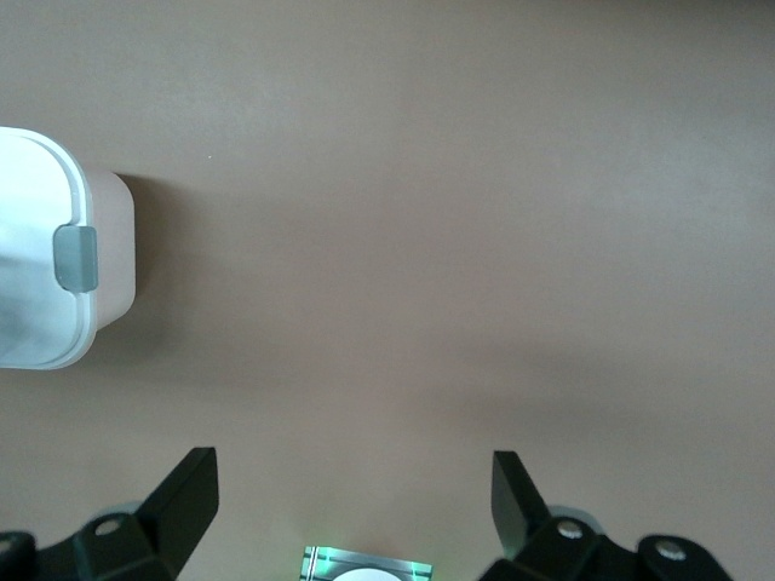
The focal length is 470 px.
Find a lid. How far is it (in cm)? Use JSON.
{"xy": [46, 230], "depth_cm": 44.3}
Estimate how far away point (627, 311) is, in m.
0.623
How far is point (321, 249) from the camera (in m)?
0.605
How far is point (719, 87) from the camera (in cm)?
56.5
